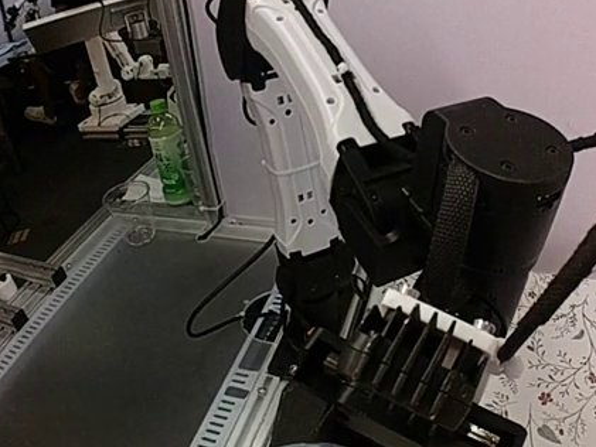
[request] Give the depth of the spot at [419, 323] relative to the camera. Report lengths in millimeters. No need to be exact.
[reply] 128 mm.
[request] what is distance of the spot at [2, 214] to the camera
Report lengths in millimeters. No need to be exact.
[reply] 2542 mm.
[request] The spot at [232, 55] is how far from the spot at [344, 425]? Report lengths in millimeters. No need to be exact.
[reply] 360 mm.
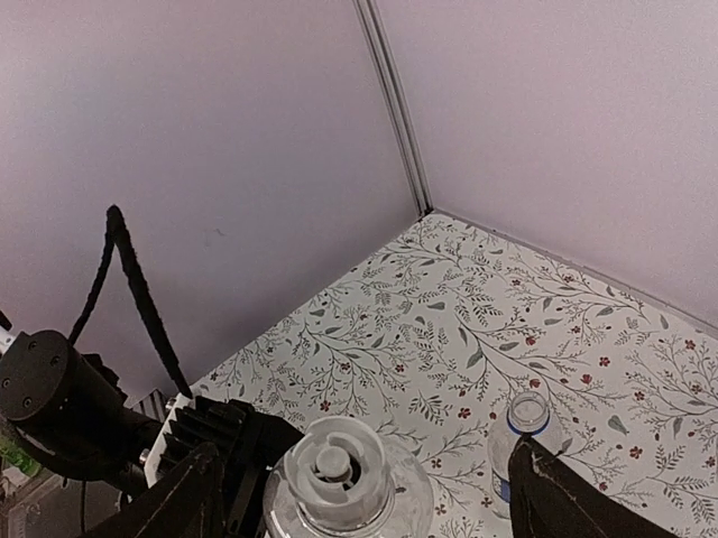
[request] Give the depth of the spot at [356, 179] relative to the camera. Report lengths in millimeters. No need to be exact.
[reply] 789 mm.
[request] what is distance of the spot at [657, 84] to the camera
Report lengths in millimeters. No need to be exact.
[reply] 328 mm.
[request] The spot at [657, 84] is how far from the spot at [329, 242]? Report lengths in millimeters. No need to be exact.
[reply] 662 mm.
